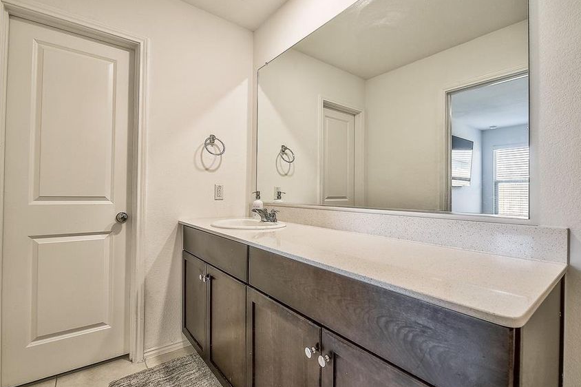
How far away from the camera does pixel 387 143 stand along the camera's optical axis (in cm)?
138

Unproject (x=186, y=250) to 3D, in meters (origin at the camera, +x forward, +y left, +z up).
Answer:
(1.89, 0.69, -0.38)

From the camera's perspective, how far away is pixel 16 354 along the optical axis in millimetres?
1532

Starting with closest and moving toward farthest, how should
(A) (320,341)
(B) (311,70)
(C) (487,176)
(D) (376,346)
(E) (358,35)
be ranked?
(D) (376,346) < (A) (320,341) < (C) (487,176) < (E) (358,35) < (B) (311,70)

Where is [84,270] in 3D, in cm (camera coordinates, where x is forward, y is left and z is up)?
(170, 122, -46)

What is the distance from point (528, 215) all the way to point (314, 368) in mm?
856

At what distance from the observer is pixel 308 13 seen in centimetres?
178

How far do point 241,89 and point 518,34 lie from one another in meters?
1.73

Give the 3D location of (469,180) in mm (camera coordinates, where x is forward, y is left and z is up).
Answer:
(1075, -680, 48)

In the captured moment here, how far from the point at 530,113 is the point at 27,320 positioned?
98.4 inches

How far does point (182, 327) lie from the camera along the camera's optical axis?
194 cm

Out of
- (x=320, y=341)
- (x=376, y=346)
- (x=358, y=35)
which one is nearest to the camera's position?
(x=376, y=346)

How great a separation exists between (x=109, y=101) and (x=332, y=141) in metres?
1.39

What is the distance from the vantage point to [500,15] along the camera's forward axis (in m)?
1.00

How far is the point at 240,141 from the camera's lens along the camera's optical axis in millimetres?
2215

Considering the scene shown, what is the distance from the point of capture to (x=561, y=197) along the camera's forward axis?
2.85 ft

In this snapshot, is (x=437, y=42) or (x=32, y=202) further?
(x=32, y=202)

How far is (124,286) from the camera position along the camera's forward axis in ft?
6.01

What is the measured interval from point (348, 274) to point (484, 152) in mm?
724

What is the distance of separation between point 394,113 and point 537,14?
569 millimetres

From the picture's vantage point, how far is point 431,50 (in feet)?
4.01

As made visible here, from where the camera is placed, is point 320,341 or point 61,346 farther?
point 61,346

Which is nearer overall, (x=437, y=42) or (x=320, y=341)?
(x=320, y=341)
